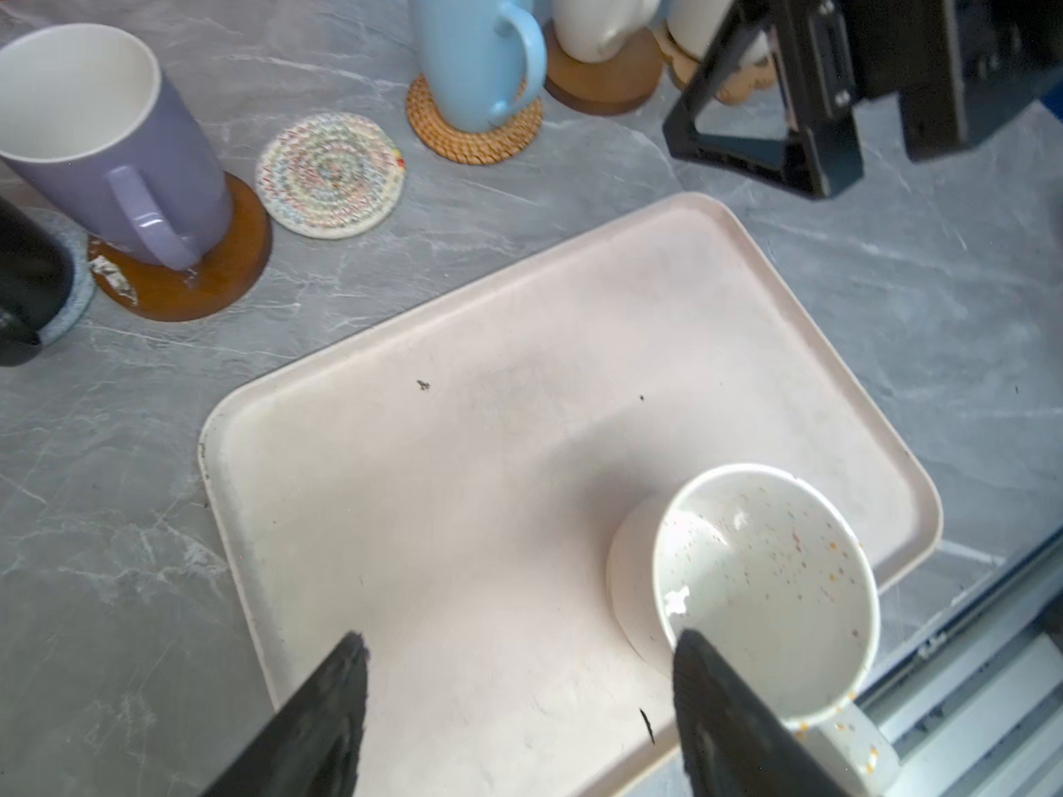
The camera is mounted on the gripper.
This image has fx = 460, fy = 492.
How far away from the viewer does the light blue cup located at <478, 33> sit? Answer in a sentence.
The camera is separated from the light blue cup located at <478, 33> by 11.0 in.
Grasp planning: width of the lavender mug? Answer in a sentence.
Width-wise, the lavender mug comes in at 3.3 in.
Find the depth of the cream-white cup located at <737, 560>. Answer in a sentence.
The distance from the camera to the cream-white cup located at <737, 560> is 10.2 in.
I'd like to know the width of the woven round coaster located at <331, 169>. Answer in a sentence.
The real width of the woven round coaster located at <331, 169> is roughly 4.0 in.
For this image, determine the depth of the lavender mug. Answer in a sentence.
The depth at the lavender mug is 10.4 in.
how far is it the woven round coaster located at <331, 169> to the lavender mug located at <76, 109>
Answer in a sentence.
The actual distance between the woven round coaster located at <331, 169> and the lavender mug located at <76, 109> is close to 5.4 in.
